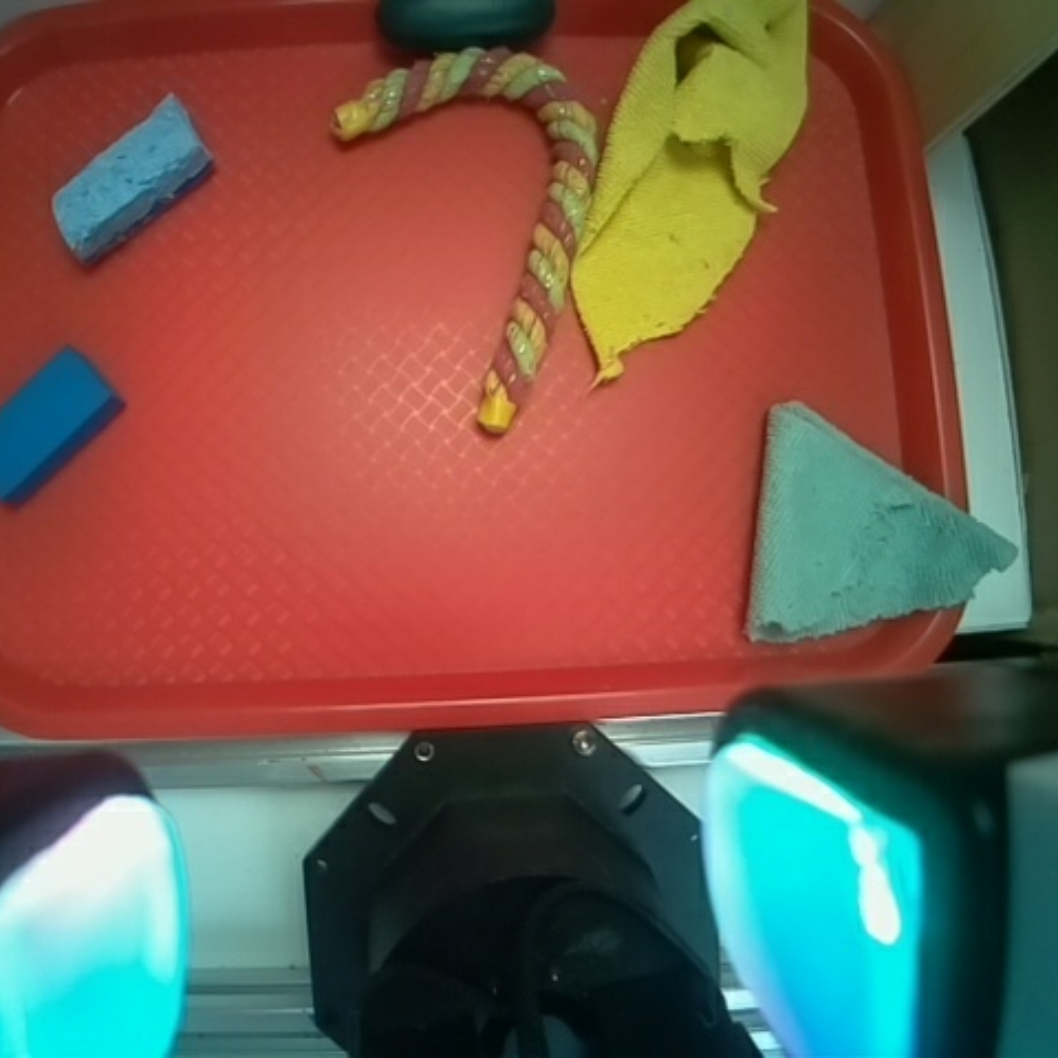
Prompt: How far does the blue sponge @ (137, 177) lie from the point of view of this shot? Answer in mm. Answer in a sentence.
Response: The blue sponge @ (137, 177) has a depth from the camera of 270 millimetres.

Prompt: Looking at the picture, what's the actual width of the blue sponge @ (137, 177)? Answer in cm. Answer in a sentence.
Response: The blue sponge @ (137, 177) measures 3.0 centimetres across.

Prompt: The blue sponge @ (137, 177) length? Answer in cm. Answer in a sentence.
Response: Judging from the image, the blue sponge @ (137, 177) is about 6.4 centimetres long.

